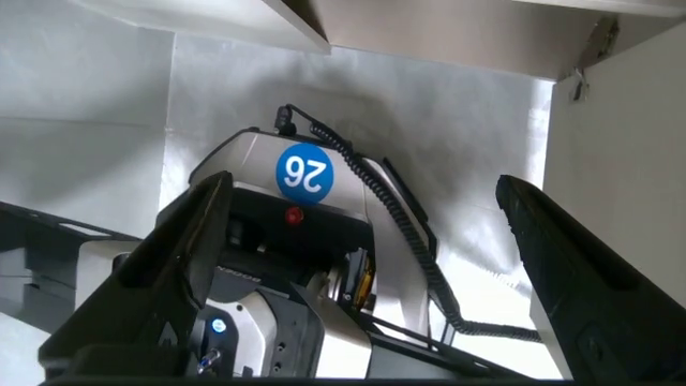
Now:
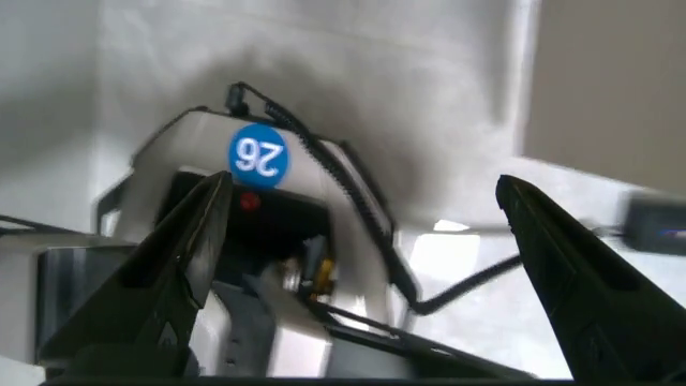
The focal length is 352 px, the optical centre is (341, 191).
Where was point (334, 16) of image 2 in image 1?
hidden
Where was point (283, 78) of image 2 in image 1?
hidden
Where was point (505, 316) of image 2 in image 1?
out of view
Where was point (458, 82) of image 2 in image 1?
[467, 219]
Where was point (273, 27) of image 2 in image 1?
hidden
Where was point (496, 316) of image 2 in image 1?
out of view
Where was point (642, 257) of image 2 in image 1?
out of view
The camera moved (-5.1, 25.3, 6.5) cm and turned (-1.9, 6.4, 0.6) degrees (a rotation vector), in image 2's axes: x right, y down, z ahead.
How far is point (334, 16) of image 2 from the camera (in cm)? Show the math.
Match in image 1: hidden, so can't triangulate
Depth ~ 71.3 cm
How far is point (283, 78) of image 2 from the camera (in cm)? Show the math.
Match in image 1: hidden, so can't triangulate
Depth ~ 75.6 cm
